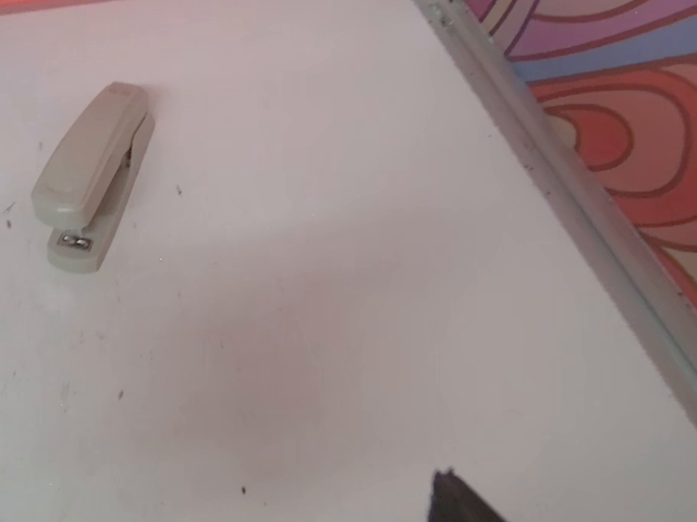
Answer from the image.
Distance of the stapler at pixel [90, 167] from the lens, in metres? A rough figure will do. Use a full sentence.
The stapler at pixel [90, 167] is at a depth of 0.23 m.

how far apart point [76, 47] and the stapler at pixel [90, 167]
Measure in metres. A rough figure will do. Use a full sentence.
Point [76, 47] and the stapler at pixel [90, 167] sit about 0.15 m from each other.

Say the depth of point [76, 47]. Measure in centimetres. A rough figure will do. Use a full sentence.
Seen from the camera, point [76, 47] lies at a depth of 33 cm.

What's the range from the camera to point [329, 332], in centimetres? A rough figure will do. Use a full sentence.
Point [329, 332] appears at a camera distance of 26 cm.

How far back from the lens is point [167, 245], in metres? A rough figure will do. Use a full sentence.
The z-distance from the camera to point [167, 245] is 0.27 m.

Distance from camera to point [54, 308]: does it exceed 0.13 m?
Yes

